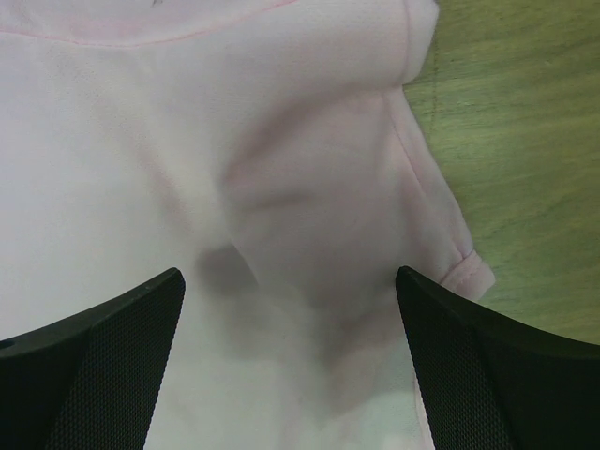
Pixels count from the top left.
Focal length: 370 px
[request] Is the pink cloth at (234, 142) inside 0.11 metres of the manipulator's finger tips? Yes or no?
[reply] Yes
